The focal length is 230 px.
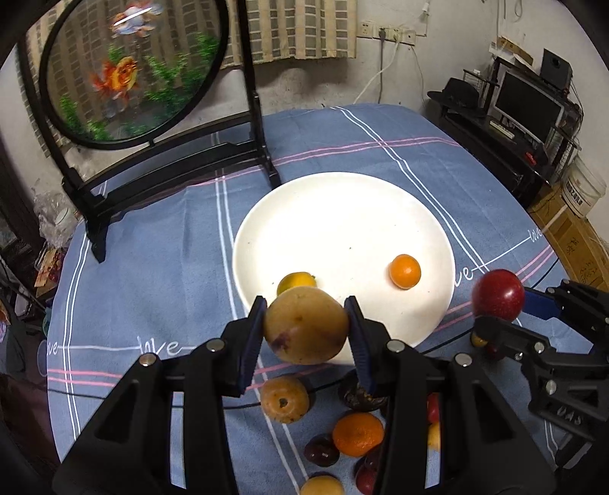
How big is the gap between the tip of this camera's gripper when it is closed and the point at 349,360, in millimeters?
91

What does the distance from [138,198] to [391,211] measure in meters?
0.41

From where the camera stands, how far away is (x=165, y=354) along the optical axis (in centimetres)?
20.3

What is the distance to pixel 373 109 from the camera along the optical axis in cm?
51.1

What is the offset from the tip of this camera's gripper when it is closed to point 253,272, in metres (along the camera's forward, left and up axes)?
(0.121, 0.056, 0.000)

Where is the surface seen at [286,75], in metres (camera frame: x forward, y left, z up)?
(0.810, 0.077, 0.702)

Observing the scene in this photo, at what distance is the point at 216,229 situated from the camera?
1.033 feet

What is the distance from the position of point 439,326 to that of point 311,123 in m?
0.45

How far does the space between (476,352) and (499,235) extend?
0.645ft

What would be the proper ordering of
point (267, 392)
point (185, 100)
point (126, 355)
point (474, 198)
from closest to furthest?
point (267, 392)
point (126, 355)
point (185, 100)
point (474, 198)

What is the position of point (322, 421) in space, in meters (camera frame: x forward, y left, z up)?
(0.172, -0.017, -0.170)

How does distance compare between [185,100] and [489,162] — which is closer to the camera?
[185,100]

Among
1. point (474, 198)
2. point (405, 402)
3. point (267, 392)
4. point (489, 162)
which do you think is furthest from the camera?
point (489, 162)

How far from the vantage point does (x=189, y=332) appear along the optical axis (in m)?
0.23

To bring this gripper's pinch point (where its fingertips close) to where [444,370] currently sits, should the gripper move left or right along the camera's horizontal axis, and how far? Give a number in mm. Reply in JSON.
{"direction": "right", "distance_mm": 50}

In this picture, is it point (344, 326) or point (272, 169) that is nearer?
point (344, 326)

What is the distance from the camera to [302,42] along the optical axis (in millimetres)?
588

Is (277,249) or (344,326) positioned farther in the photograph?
(277,249)

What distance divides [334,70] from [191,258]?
39.17 inches

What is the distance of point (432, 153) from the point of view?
39.3 cm

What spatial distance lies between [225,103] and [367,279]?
0.95m

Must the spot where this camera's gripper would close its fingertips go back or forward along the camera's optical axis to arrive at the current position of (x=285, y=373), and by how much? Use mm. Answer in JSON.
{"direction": "forward", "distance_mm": 70}

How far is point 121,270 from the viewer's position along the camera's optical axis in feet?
0.89

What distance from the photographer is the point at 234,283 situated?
0.858ft

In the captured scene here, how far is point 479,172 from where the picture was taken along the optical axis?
372 millimetres

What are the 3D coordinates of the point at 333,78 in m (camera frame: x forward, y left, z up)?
(0.864, -0.134, 0.735)

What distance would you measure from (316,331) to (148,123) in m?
0.36
